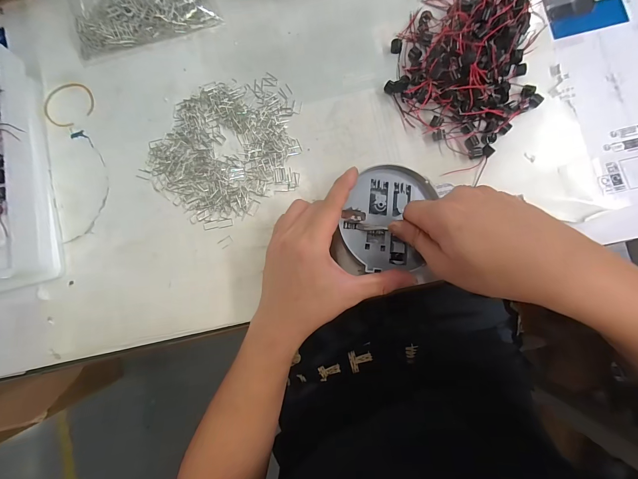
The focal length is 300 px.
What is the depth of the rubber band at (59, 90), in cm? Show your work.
Endpoints: (43, 105), (94, 105)
Real span ≈ 5.8 cm
Span in the image = 94 − 43 = 51 px
Depth = focal length × real span ÷ span in the image = 300 × 5.8 ÷ 51 = 34.1 cm
